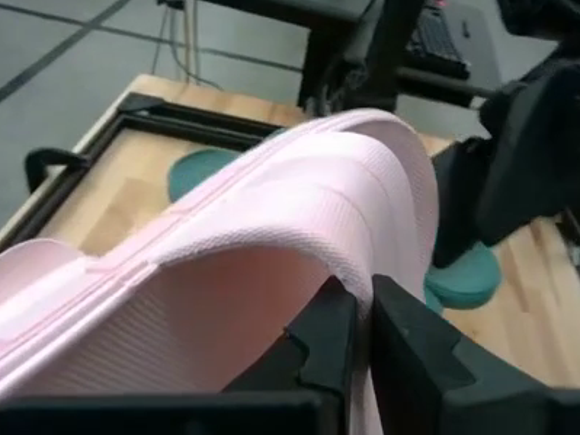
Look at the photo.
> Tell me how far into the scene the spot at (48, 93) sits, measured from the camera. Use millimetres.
2319 mm
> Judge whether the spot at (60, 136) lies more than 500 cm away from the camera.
No
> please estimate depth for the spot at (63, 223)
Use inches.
23 in
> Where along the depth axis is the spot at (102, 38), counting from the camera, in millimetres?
2804 mm
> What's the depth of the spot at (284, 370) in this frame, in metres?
0.06 m
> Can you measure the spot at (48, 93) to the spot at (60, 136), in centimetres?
36 cm
